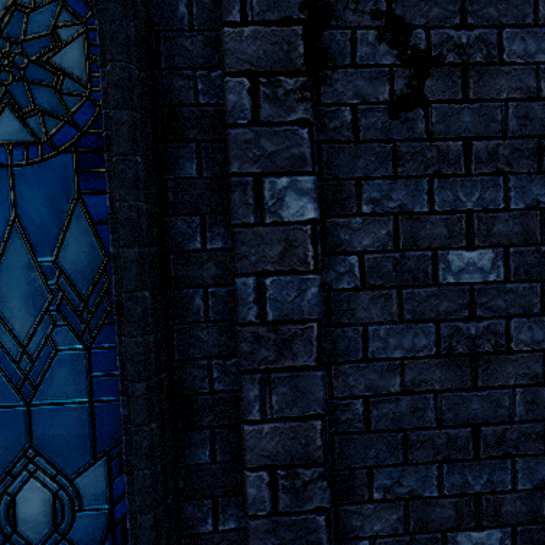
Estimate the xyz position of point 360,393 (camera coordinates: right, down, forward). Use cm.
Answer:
(47, 63, 236)

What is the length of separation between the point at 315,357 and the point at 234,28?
1.65 metres

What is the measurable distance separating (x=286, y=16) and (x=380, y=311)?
4.99 ft

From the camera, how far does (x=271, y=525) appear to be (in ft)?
7.75

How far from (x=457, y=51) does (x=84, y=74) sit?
2.07 m

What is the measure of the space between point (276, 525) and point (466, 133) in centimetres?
222

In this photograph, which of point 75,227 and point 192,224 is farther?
point 75,227

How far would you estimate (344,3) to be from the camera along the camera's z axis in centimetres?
228

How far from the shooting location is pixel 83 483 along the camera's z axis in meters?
2.91

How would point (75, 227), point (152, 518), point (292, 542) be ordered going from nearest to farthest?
point (152, 518) < point (292, 542) < point (75, 227)

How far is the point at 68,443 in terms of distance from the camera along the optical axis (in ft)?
9.55

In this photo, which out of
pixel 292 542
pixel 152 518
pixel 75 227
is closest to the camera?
pixel 152 518

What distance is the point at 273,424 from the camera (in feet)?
7.67

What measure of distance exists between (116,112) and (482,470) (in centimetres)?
250

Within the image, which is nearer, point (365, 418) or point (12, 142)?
point (365, 418)

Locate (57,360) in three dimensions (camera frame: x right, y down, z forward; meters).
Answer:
(-1.22, 0.51, 2.89)

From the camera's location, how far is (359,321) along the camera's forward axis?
2.35 m

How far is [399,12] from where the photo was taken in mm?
2262

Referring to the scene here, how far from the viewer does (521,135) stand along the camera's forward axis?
7.34 ft

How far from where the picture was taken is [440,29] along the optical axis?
2.25m

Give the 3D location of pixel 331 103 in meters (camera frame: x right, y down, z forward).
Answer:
(0.31, -0.85, 2.31)

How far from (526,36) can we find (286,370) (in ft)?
6.91
